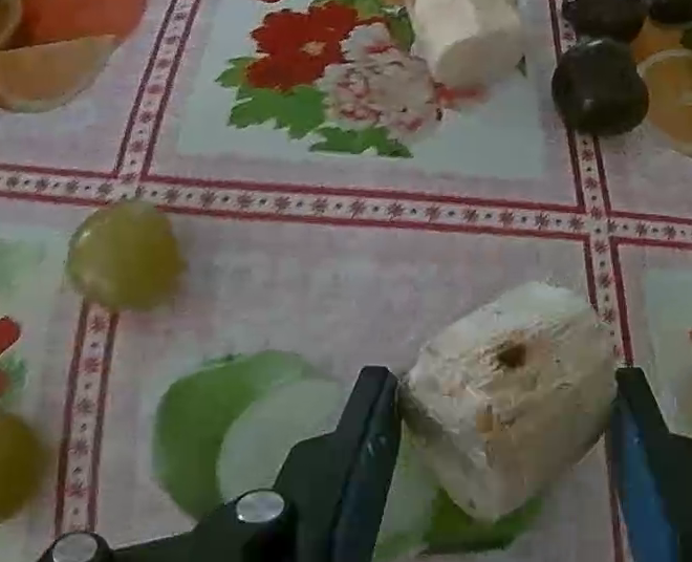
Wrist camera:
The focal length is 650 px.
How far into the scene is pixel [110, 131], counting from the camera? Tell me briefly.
The image puts pixel [110, 131] at a depth of 6.3 in.
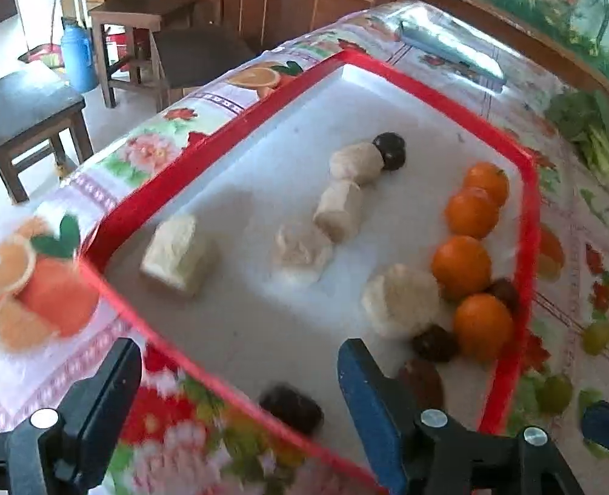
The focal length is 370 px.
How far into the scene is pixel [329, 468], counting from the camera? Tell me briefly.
The image puts pixel [329, 468] at a depth of 5.4 in.
